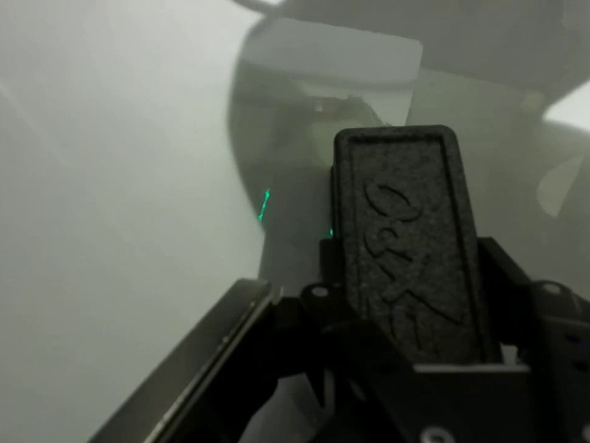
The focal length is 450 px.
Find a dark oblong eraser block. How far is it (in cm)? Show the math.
Position in the image: (404, 220)
Edges: (343, 260), (475, 234)
Span in pixels = √((475 - 343)² + (260 - 234)²) = 135 px
True span ≈ 4.7 cm
Distance from the camera = focal length · true span / span in pixels = 450 · 4.7 / 135 = 15.7 cm
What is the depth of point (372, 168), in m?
0.171
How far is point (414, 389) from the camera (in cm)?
7.8
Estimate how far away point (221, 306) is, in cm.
11.5
